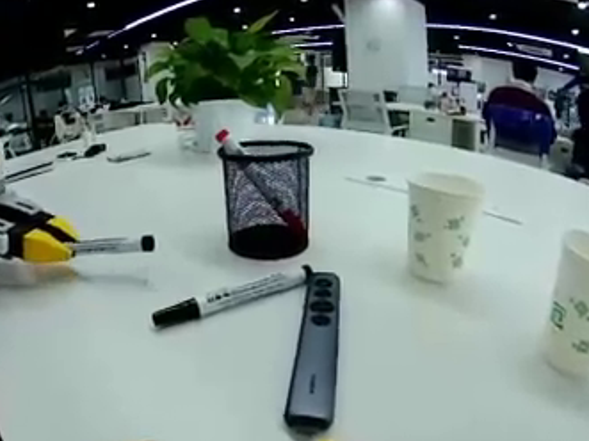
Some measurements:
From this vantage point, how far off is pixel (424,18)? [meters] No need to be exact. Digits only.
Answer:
5.18
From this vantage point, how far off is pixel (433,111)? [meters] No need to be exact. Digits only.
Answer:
3.10
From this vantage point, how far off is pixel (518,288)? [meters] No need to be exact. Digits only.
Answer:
0.31
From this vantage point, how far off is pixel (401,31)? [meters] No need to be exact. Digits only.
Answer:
4.85
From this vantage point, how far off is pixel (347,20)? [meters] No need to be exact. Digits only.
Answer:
5.09
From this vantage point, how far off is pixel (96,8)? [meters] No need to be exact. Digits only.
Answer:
4.67
